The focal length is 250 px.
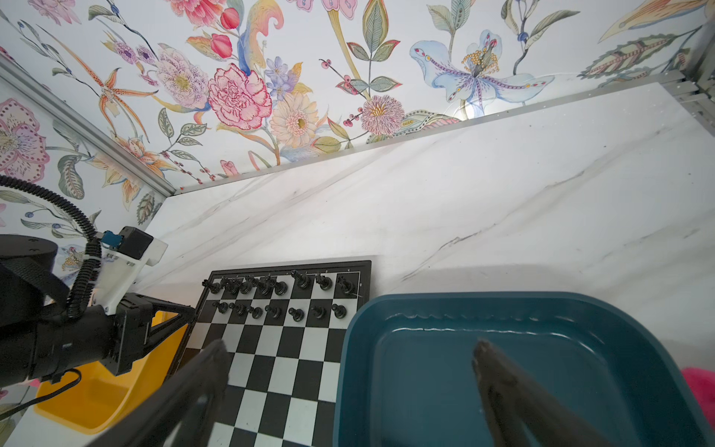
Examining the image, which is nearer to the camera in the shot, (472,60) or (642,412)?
(642,412)

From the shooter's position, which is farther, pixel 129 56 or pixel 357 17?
pixel 129 56

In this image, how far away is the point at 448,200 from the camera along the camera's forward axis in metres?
0.381

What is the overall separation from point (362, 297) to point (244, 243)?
30.1 centimetres

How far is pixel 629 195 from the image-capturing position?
290 millimetres

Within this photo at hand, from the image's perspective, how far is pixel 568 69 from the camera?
40.8 centimetres

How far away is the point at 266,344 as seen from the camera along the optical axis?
343 millimetres

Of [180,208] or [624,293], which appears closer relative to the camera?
[624,293]

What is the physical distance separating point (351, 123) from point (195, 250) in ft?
1.447

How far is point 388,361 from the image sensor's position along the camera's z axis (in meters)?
0.290

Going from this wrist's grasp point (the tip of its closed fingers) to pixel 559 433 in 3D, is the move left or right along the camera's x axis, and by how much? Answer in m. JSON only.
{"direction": "right", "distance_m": 0.050}

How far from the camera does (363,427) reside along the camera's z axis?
0.253 meters

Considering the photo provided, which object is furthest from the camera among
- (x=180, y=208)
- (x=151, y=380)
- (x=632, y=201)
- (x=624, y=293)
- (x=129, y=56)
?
(x=180, y=208)

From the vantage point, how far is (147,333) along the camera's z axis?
1.024ft

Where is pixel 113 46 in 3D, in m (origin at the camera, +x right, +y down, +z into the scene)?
(-0.461, -0.305, 0.490)

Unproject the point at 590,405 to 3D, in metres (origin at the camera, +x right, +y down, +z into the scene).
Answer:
(0.206, 0.154, 0.212)

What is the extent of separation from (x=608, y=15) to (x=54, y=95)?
1094 mm

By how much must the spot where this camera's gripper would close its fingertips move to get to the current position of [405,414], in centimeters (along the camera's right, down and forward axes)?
(6.0, 14.5, 16.2)

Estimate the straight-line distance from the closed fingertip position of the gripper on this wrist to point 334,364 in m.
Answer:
0.233

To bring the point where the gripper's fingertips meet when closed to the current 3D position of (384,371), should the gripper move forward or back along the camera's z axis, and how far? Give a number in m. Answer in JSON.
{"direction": "forward", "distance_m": 0.191}

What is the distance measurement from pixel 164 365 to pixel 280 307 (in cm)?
19.8

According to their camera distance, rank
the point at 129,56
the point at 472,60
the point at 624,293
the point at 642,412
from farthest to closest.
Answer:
the point at 129,56, the point at 472,60, the point at 624,293, the point at 642,412

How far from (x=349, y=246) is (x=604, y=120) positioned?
1.326 ft

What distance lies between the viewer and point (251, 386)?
0.318 metres

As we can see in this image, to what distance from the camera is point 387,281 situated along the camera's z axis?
347 mm

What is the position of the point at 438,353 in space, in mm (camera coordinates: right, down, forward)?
(99, 146, 275)

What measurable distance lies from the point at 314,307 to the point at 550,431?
294 millimetres
